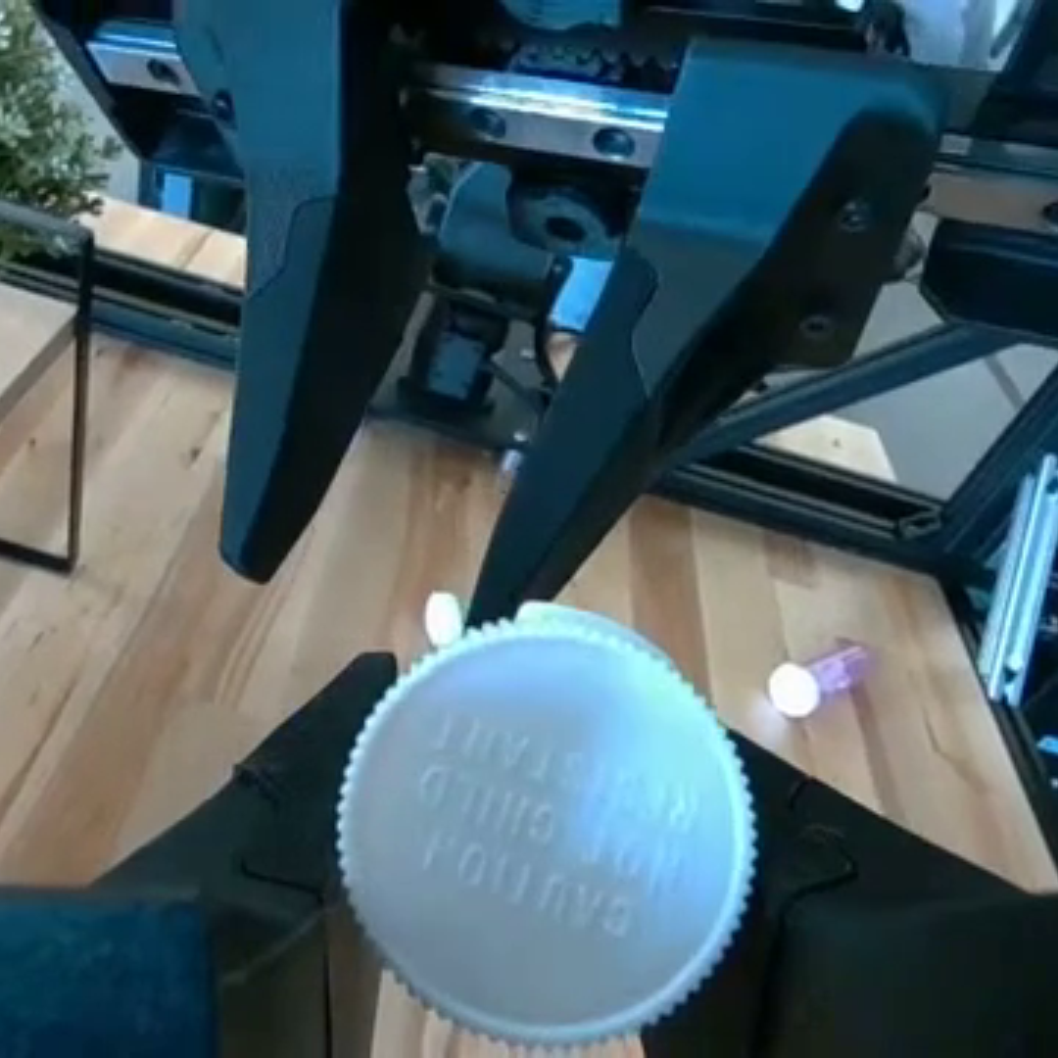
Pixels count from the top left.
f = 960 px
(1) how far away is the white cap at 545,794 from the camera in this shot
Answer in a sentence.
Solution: The picture puts the white cap at 545,794 at a depth of 0.063m.
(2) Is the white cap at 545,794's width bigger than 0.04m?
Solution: no
